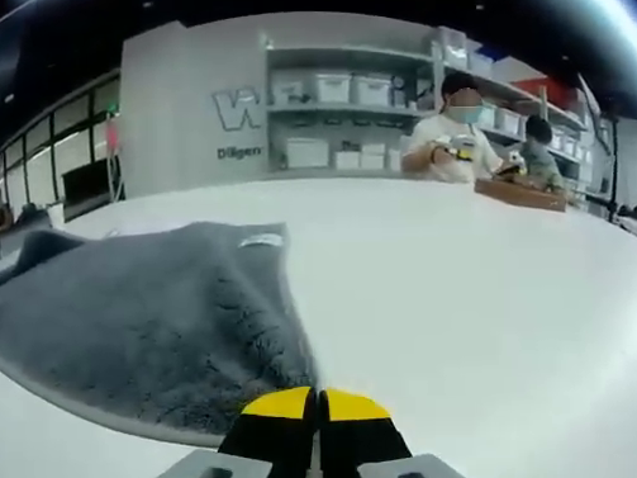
What distance is the surface at 531,351 from the camera at? 12.6 centimetres
Which is nearer in depth, the surface at 388,455 or the surface at 398,146? The surface at 388,455
The surface at 384,93 vs the surface at 242,301, which is nearer the lens? The surface at 242,301
From the camera's viewpoint, is the surface at 256,174 closer in than the surface at 508,228? No
The surface at 256,174 is how far from the surface at 384,93? 150.6 centimetres
Between the surface at 242,301 and the surface at 388,455, what's the distance? 13.7 centimetres
Q: distance between the surface at 398,146 and the surface at 508,228? 257.7 centimetres
